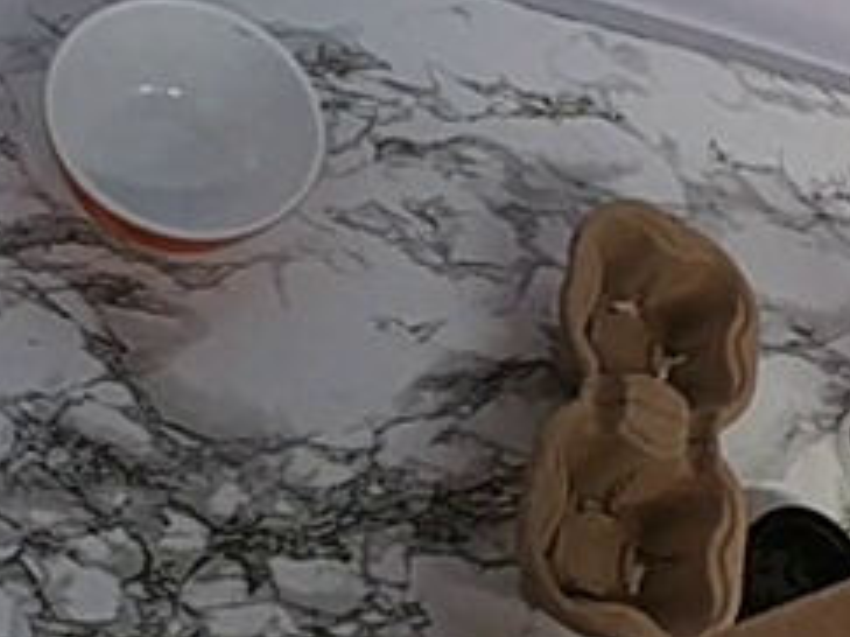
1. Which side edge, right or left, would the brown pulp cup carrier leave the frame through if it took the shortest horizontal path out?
right
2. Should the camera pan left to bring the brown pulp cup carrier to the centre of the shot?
no
